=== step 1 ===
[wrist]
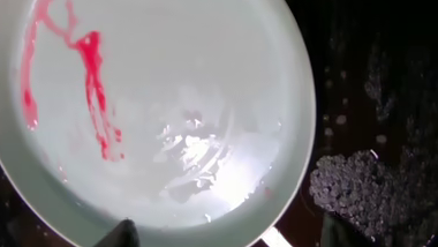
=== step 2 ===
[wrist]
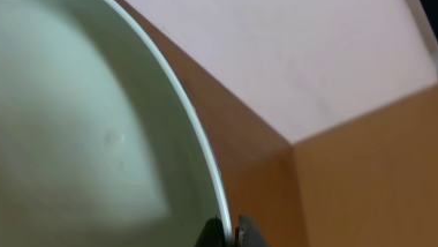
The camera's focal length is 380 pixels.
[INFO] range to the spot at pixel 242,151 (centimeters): 72.1
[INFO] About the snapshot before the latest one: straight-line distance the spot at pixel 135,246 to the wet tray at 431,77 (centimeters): 14.2
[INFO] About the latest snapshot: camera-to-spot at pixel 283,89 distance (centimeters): 79.9
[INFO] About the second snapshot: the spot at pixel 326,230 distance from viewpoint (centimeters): 78.8
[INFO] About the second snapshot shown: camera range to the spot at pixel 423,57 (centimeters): 73.9
